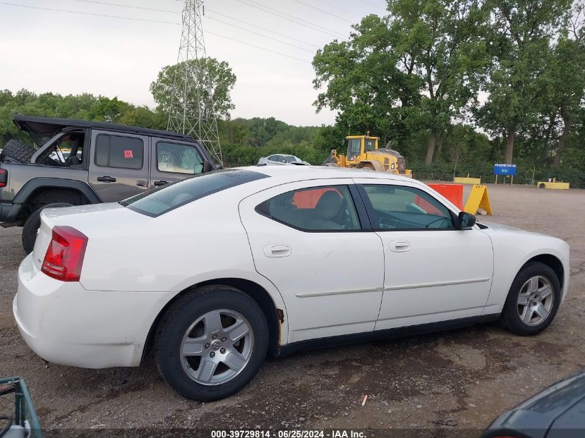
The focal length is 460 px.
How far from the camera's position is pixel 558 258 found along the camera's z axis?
173 inches

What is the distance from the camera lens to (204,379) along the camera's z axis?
2977 mm

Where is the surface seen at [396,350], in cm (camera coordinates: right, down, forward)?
(88, 112, 395)

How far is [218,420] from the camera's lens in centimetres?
282

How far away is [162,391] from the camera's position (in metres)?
3.15

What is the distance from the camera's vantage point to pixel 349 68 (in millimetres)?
44089

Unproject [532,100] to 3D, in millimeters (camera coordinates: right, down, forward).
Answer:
(20673, -10217, 39936)

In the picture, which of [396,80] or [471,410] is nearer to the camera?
[471,410]

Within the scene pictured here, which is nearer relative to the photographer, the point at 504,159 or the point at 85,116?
the point at 504,159

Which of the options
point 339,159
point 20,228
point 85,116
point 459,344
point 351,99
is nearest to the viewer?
point 459,344

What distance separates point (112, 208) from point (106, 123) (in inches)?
155

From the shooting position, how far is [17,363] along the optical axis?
348 cm

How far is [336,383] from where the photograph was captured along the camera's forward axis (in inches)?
132

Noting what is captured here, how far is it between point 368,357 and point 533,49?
43005mm

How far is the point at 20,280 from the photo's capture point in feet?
9.98

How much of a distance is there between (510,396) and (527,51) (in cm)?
4314

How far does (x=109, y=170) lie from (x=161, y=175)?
742 mm

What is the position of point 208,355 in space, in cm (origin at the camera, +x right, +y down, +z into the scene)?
(-54, 88, 299)

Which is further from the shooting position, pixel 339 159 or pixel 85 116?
pixel 85 116

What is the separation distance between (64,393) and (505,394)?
9.92 ft

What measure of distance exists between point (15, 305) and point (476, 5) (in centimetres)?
4793

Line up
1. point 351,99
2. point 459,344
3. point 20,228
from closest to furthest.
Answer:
point 459,344 → point 20,228 → point 351,99

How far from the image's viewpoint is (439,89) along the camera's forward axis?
43.5 metres
